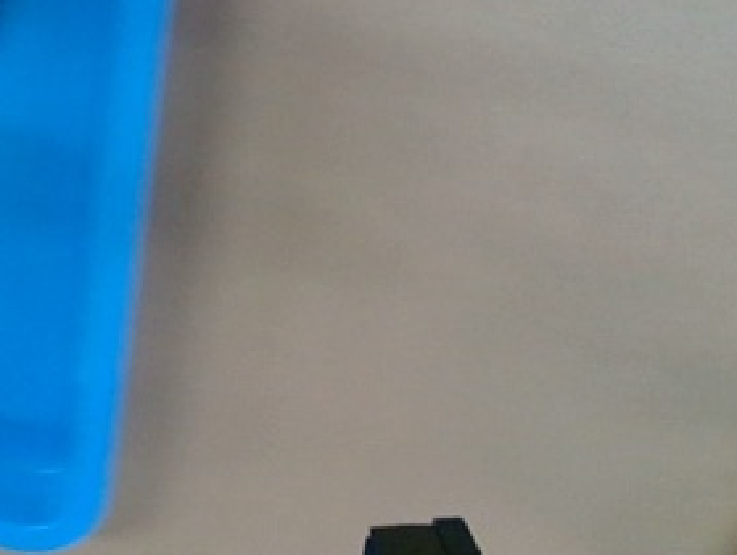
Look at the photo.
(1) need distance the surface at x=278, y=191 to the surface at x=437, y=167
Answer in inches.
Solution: 2.5
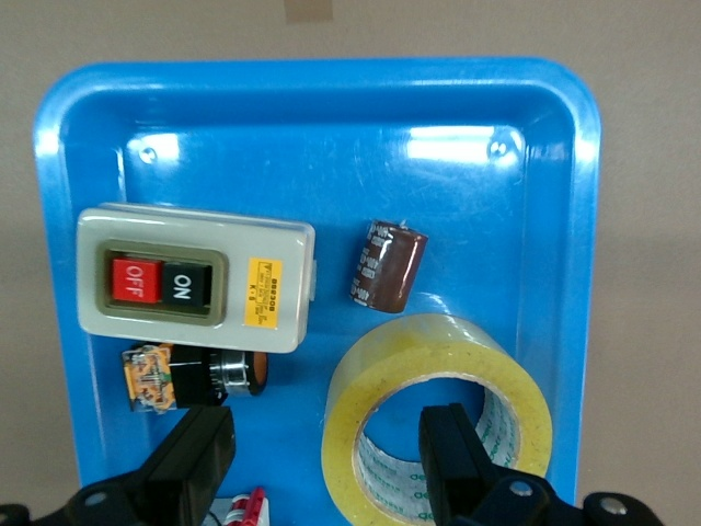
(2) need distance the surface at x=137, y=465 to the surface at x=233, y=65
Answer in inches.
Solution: 8.6
